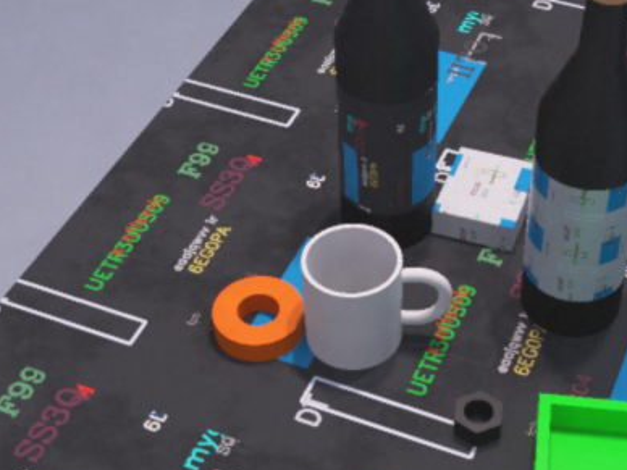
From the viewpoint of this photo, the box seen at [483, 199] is 106.0 cm away.
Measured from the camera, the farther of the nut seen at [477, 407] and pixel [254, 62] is pixel [254, 62].
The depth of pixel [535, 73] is 121.2 cm.
